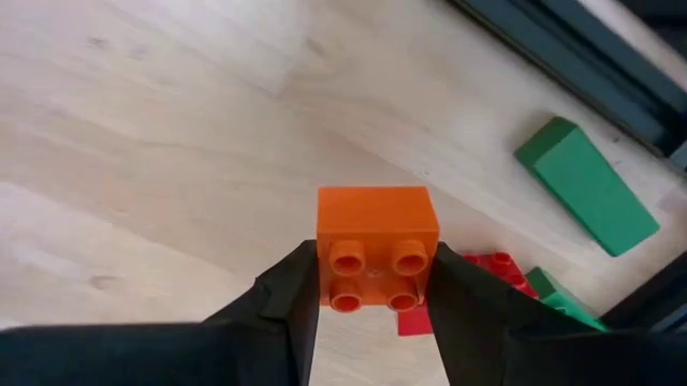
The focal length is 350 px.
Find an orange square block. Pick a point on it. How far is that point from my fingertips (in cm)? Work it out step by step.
Where the fingertips would meet: at (377, 255), depth: about 10.9 cm
Orange square block: at (378, 224), depth: about 9.0 cm
Forward = object depth - fingertip depth = 9.0 - 10.9 = -1.9 cm
Right of the fingertips: about -0.2 cm
Down from the fingertips: about -1.1 cm
Straight-line distance = sqrt(forward^2 + right^2 + down^2) = sqrt((-1.9)^2 + (-0.2)^2 + (-1.1)^2) = 2.2 cm
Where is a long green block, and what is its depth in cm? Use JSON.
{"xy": [559, 156], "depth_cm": 14.2}
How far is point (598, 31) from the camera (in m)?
0.115
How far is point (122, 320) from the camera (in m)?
0.201
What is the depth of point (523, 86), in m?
0.142
